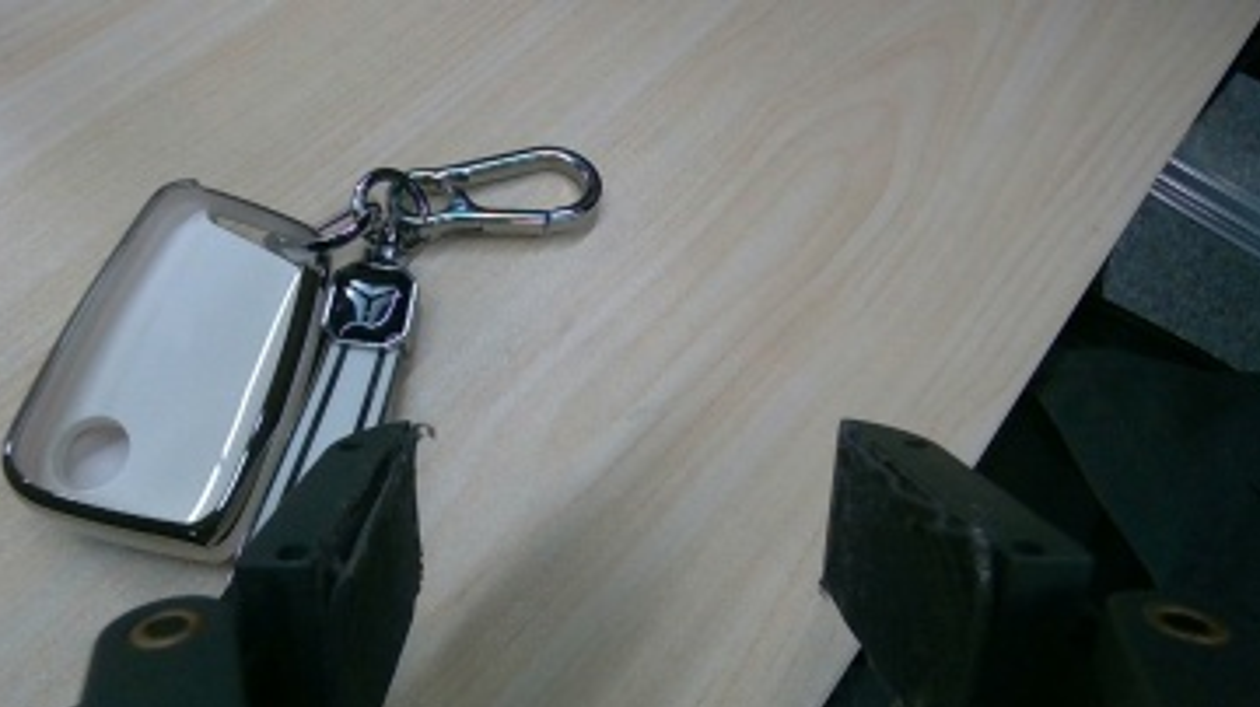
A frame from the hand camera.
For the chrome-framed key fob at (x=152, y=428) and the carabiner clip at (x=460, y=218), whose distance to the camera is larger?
The carabiner clip
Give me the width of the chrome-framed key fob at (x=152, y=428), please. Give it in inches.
1.6 in
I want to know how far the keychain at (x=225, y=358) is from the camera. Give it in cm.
13.2 cm
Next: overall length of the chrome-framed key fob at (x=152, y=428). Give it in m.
0.065 m
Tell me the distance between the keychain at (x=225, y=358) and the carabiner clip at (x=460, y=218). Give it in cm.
5.5 cm
